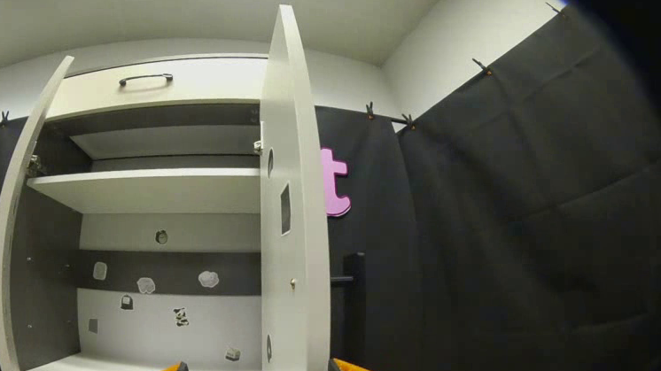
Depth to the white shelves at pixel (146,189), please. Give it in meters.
0.432 m.
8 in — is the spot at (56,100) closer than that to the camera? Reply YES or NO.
NO.
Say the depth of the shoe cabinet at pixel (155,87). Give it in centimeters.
47.7 cm.
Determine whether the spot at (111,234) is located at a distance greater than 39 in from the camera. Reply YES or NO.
NO.
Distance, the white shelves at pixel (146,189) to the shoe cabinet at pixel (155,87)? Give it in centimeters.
25.1 cm.
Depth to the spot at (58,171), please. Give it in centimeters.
40.2 cm.
